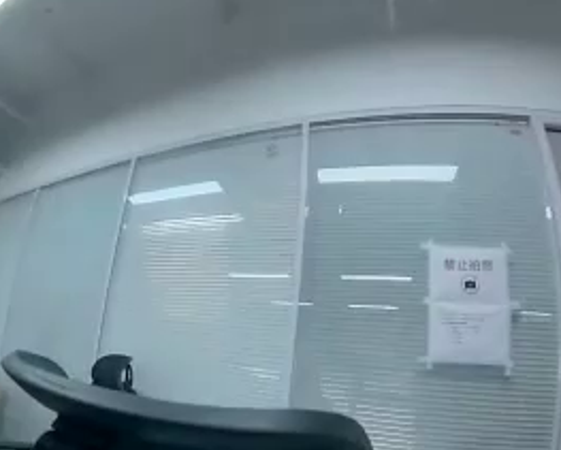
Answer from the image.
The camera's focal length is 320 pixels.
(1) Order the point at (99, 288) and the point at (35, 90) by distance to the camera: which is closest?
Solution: the point at (99, 288)
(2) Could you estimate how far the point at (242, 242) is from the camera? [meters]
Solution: roughly 1.47 meters
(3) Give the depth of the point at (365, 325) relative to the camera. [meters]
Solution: roughly 1.21 meters
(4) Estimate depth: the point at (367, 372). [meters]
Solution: roughly 1.13 meters
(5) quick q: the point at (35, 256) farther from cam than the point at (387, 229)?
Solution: yes
